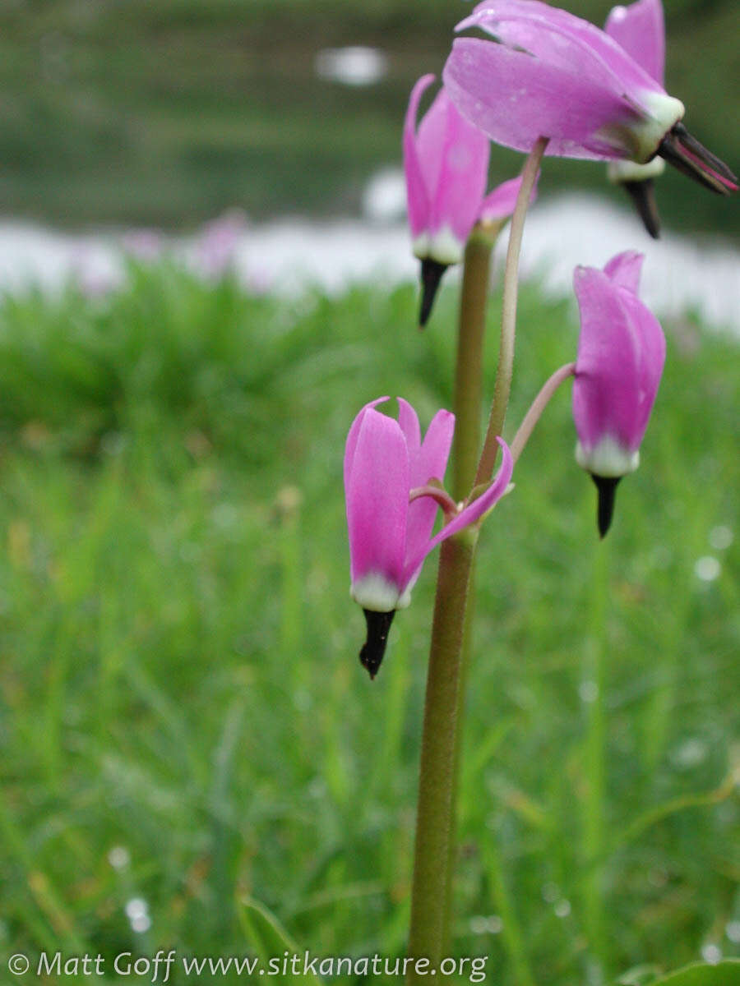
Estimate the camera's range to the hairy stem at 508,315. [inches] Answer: 5.7 in
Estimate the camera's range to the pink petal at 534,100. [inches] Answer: 5.8 in
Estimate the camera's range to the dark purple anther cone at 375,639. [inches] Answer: 6.0 in
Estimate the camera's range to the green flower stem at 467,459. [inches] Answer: 7.3 in
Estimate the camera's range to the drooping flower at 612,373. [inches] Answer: 6.3 in
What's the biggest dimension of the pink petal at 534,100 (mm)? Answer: 19 mm
